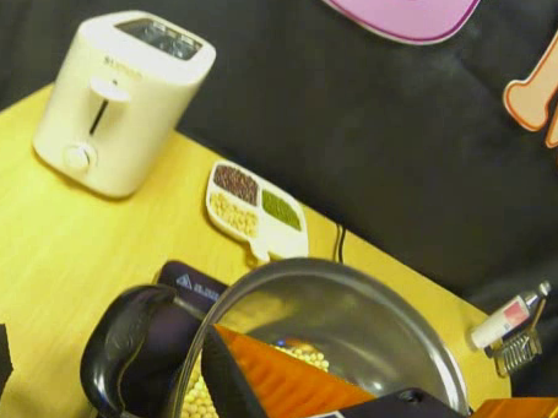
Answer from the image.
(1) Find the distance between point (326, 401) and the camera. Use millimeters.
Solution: ~105 mm
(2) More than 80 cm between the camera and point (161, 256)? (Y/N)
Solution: N
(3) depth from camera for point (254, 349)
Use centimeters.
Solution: ~13.9 cm
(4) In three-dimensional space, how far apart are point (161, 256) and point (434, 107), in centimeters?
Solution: ~44.7 cm
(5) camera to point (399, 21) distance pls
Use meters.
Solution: ~0.463 m
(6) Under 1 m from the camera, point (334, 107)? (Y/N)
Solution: Y
